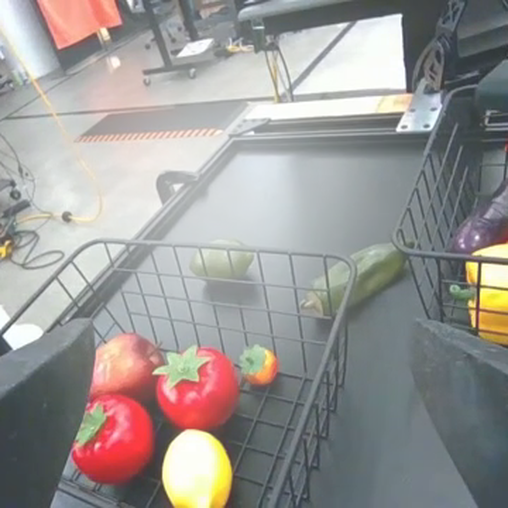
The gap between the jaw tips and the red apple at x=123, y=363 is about 32.2 centimetres.
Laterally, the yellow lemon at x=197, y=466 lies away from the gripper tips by 2.2 centimetres left.
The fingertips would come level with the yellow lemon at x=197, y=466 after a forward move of 16.1 centimetres.
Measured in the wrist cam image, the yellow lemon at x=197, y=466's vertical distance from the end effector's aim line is 19.8 centimetres down.
